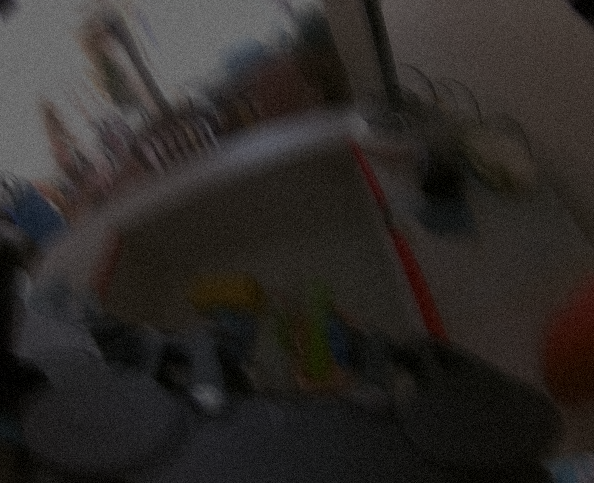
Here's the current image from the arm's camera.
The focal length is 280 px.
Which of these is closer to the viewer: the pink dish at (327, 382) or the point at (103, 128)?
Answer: The pink dish at (327, 382), by the look of it.
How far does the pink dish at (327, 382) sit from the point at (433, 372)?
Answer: Around 0.5 ft, point to point.
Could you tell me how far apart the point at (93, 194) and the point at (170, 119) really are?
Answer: The distance is about 8.1 ft.
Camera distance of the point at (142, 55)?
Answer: Its depth is about 9.8 ft.
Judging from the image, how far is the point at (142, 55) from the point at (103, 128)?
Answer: approx 4.7 ft
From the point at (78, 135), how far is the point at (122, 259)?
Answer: It's about 11.4 ft.
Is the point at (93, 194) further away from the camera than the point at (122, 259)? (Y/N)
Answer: Y.
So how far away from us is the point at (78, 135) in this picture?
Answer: Approximately 7.8 ft.
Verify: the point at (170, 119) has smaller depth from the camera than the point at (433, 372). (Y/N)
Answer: N.
